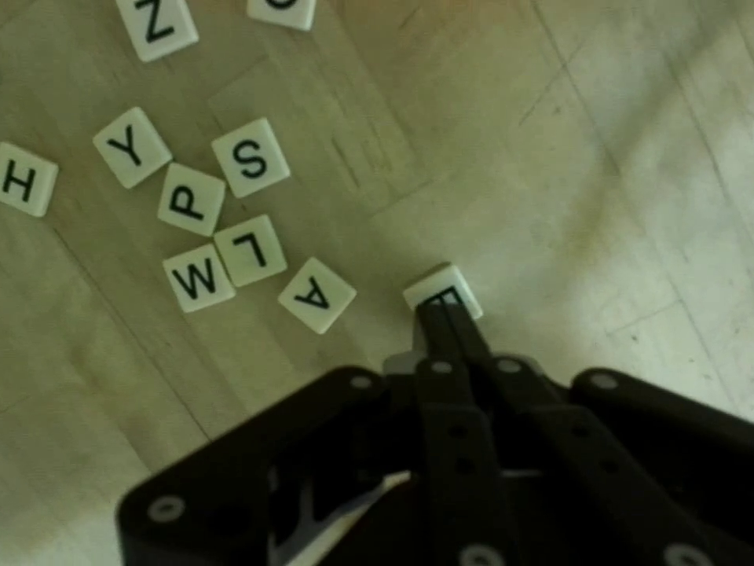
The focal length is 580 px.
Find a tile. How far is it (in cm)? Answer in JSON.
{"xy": [317, 295], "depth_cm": 18.4}
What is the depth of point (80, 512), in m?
0.223
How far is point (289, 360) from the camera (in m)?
0.195
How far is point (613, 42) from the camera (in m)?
0.157
